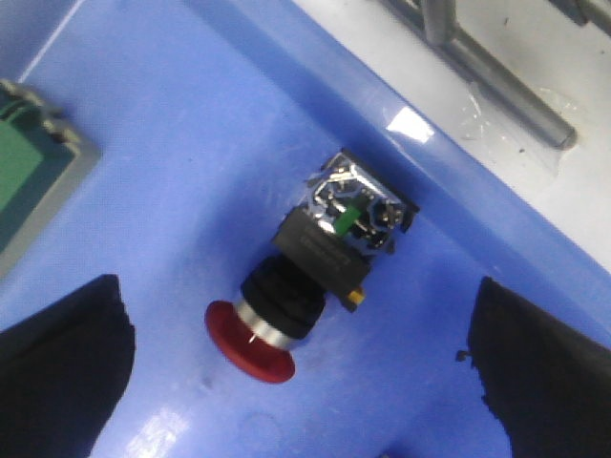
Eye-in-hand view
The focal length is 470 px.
**Question:** Is pixel (x=325, y=179) farther from the camera than pixel (x=205, y=426)? Format: JSON
**Answer:** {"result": false}

**Question:** Guess how far pixel (x=116, y=374) is from the lens. Answer in cm. Format: JSON
**Answer:** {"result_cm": 9.2}

**Question:** Say the depth of pixel (x=327, y=126). Answer in cm. Format: JSON
**Answer:** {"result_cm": 17.7}

